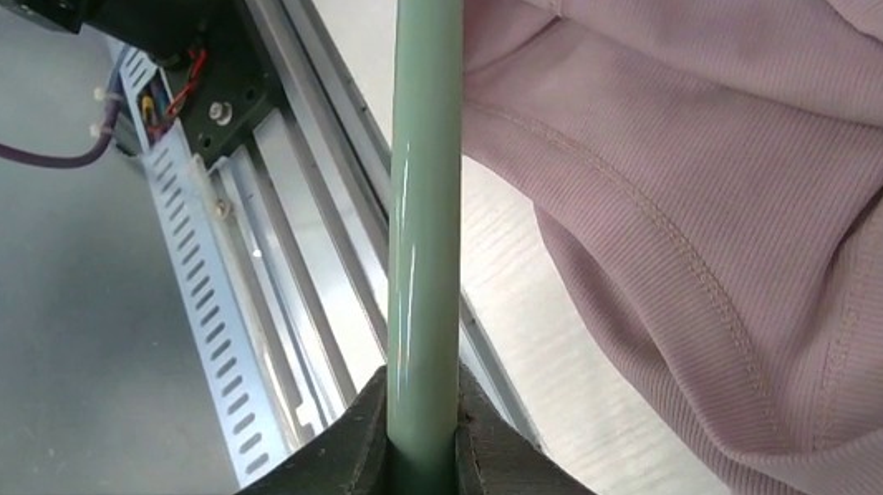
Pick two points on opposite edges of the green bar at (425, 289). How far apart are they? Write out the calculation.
Physical span ≈ 1.1 cm
Edge pixels: (390, 289), (458, 290)
Span in pixels = √((458 - 390)² + (290 - 289)²) = 68 px
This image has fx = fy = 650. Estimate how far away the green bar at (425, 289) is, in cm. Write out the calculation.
Distance = focal length · physical span / span in pixels = 650 · 1.1 / 68 = 10.5 cm
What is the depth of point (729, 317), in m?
0.18
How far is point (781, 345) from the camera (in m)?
0.17
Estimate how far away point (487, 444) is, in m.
0.10
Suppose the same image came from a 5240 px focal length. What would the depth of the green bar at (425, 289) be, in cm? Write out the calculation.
Distance = focal length · physical span / span in pixels = 5240 · 1.1 / 68 = 84.8 cm
